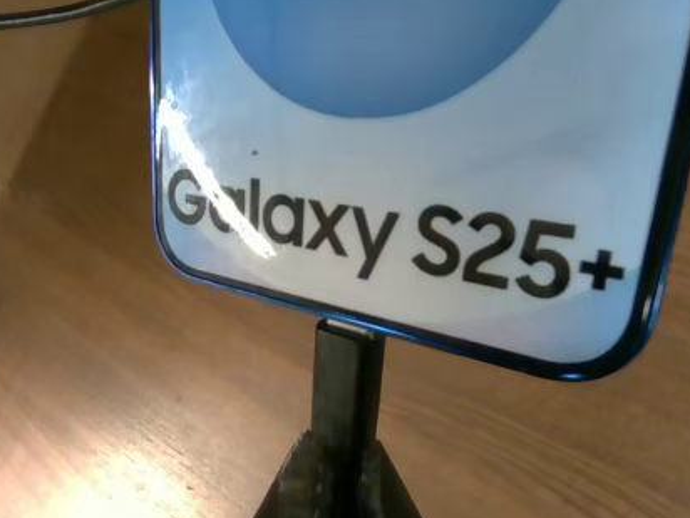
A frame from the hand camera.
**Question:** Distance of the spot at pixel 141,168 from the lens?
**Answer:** approximately 645mm

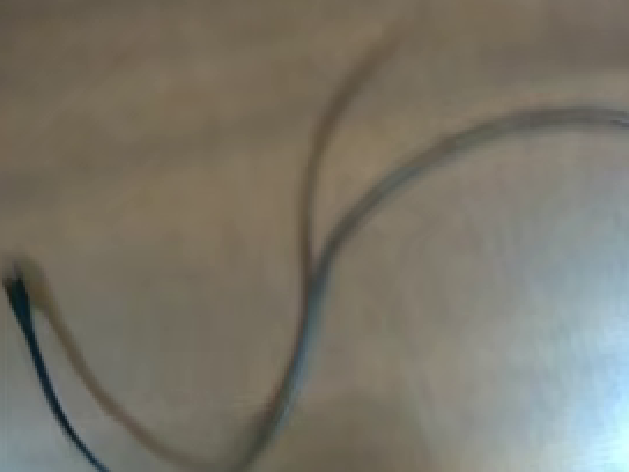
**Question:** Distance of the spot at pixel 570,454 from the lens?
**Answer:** approximately 345mm

